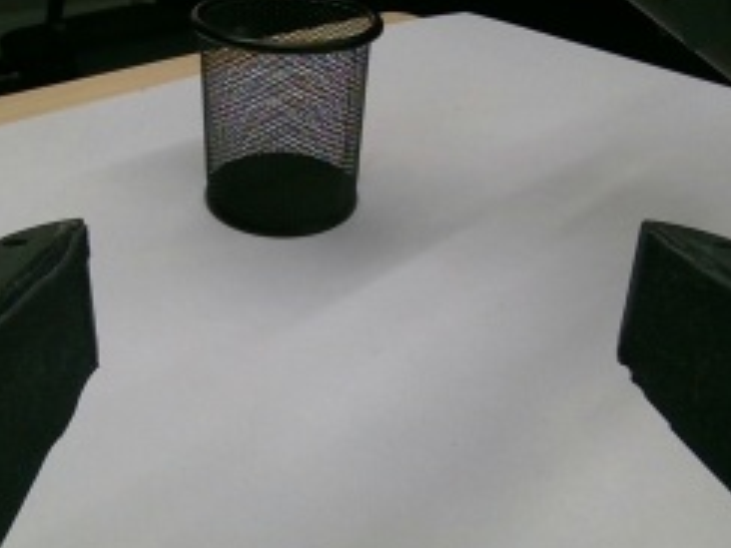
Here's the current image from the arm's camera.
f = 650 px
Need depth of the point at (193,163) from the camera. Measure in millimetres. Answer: 381 millimetres
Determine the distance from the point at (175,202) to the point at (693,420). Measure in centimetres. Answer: 29.8 centimetres
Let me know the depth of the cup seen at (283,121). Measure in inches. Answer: 11.4 inches
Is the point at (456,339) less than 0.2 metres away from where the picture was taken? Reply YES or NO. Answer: NO
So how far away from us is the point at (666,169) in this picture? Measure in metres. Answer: 0.428 metres
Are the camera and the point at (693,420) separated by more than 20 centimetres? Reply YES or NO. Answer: NO
